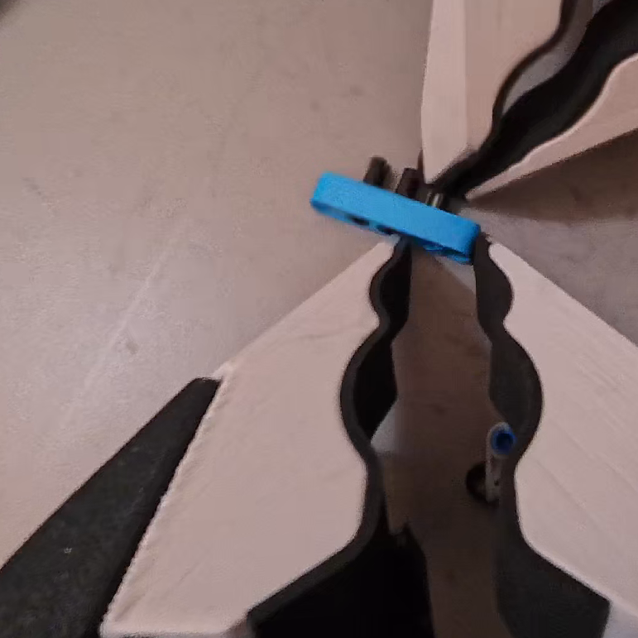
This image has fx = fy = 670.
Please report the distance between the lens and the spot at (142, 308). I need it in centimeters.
Around 16.5 cm.
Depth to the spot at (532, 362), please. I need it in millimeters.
Roughly 94 mm.
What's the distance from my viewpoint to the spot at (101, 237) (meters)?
Approximately 0.171 m.
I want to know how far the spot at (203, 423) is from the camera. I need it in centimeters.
It's about 9.1 cm away.
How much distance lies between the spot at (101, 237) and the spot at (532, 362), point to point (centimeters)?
Somewhere around 11.4 cm.
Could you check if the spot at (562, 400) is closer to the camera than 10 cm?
yes
